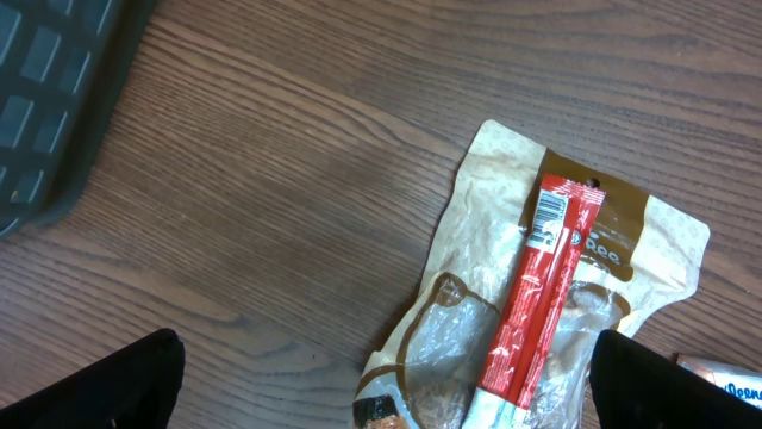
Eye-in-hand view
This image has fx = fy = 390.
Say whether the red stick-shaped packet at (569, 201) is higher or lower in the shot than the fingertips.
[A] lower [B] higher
[B]
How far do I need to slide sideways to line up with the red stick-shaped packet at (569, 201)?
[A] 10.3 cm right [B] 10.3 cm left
[A]
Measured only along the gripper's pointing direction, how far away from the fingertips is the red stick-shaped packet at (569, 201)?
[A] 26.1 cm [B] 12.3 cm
[B]
